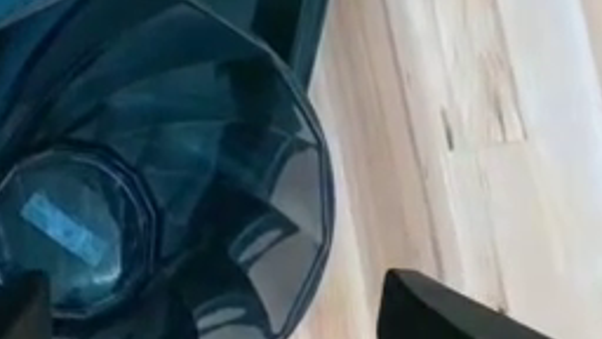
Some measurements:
distance camera to the spot at column 549, row 213 ... 13.8 in
the spot at column 102, row 269 or the spot at column 356, row 293 in front ... The spot at column 102, row 269
more distant of the spot at column 490, row 276 / the spot at column 255, row 109 ... The spot at column 490, row 276
measured distance the spot at column 299, row 1 to the spot at column 255, row 109 ... 5.0 in
